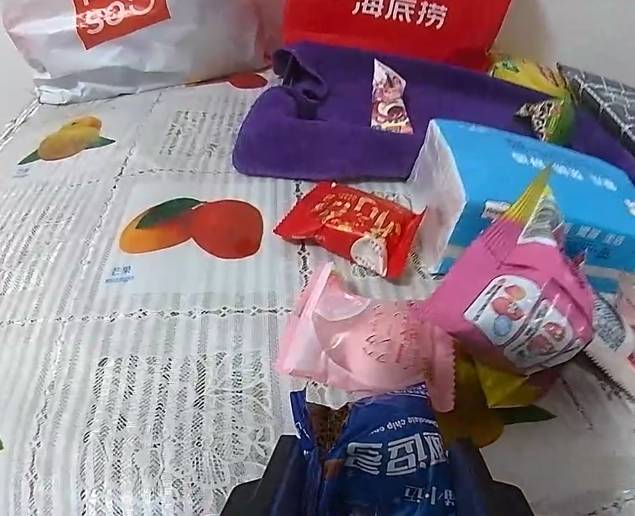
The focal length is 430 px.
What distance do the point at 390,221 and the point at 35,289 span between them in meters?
0.198

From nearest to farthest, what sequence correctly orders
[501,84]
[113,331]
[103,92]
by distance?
[113,331], [103,92], [501,84]

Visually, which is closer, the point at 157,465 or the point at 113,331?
the point at 157,465

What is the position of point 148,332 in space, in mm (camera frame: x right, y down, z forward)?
(-79, 31, 184)

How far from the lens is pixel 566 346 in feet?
0.459

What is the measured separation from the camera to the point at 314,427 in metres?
0.112

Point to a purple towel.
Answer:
[334, 121]

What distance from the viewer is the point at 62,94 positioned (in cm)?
36.4

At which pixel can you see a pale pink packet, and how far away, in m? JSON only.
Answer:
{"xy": [362, 335], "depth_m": 0.143}

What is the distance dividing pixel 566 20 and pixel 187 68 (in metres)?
0.508

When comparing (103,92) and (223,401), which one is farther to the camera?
(103,92)

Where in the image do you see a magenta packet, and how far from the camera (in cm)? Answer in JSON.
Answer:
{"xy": [522, 301], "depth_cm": 13.9}

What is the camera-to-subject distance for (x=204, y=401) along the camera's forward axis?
0.529 feet

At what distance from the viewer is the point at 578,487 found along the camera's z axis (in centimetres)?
13.7

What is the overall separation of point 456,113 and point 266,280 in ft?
0.959

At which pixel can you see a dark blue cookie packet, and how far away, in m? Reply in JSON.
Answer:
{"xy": [376, 468], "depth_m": 0.099}

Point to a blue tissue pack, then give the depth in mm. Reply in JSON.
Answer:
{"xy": [574, 193], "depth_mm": 204}

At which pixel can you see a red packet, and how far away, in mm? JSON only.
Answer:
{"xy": [349, 224], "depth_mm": 218}

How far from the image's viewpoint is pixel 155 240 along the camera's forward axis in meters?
0.228

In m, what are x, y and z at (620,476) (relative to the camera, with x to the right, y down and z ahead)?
(0.139, 0.096, 0.140)

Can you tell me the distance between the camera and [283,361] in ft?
0.482

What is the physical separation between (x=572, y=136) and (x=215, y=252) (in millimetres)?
363

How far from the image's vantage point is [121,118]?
1.103 ft
